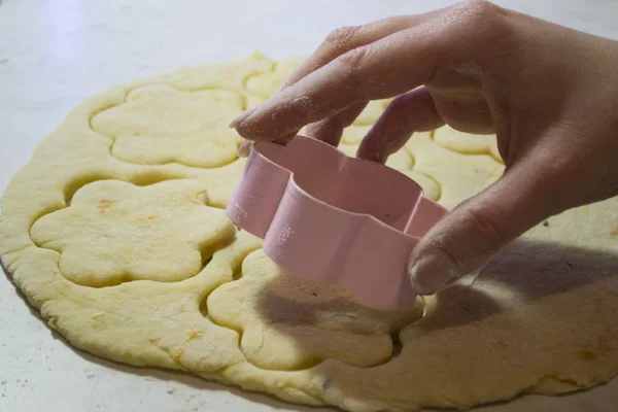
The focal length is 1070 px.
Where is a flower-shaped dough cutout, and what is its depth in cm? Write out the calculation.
Position in the image: (302, 320)
Edges: (209, 298), (390, 339)
Span in the image = √((390 − 209)² + (339 − 298)²) = 186 px
True span ≈ 7.2 cm
Distance from the camera = focal length × true span ÷ span in the image = 1070 × 7.2 ÷ 186 = 41.4 cm
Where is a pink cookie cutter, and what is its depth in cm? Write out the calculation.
Position in the image: (334, 218)
Edges: (243, 171), (408, 253)
Span in the image = √((408 − 243)² + (253 − 171)²) = 184 px
True span ≈ 7.0 cm
Distance from the camera = focal length × true span ÷ span in the image = 1070 × 7.0 ÷ 184 = 40.7 cm
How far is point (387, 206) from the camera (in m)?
0.439
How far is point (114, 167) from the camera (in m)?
0.505
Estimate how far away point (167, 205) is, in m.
0.477
